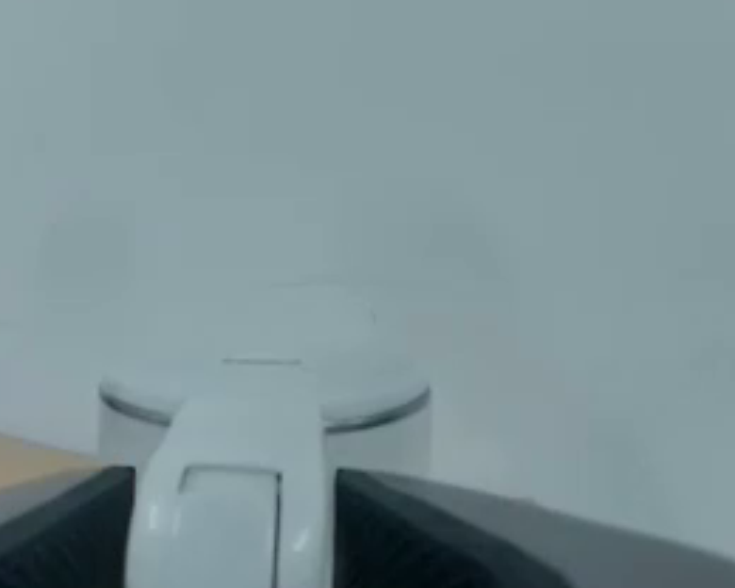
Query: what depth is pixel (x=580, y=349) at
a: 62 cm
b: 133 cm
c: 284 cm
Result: a: 62 cm
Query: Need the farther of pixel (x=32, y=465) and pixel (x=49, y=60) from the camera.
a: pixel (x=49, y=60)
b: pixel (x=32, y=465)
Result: a: pixel (x=49, y=60)
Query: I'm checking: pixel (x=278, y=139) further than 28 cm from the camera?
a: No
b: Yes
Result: b: Yes
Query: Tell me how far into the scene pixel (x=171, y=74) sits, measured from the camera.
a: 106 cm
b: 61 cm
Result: b: 61 cm
